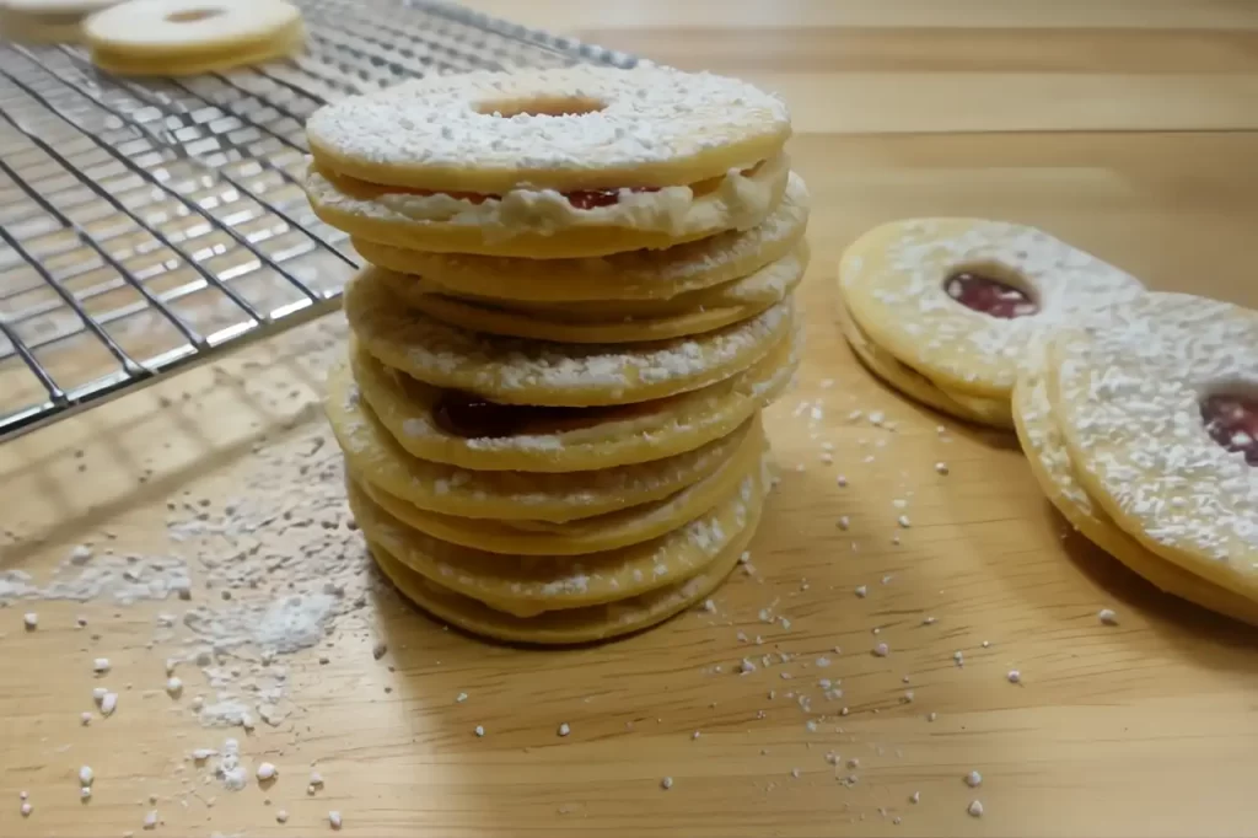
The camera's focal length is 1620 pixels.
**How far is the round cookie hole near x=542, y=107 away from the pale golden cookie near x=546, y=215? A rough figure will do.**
46 mm.

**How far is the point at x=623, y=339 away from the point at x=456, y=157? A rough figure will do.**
33 mm.

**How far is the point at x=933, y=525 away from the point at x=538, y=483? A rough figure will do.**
75 mm.

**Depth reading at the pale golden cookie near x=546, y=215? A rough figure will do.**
201 mm.

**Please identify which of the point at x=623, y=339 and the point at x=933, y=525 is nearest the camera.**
The point at x=623, y=339.

